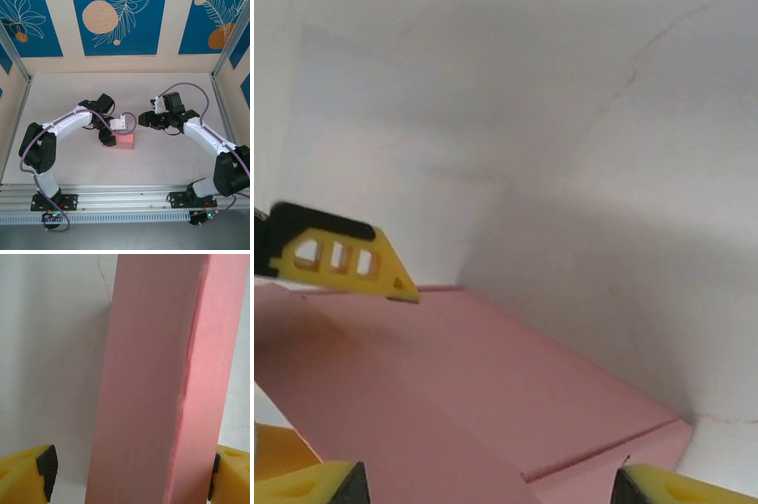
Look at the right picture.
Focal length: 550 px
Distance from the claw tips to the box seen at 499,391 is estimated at 11.5 centimetres.
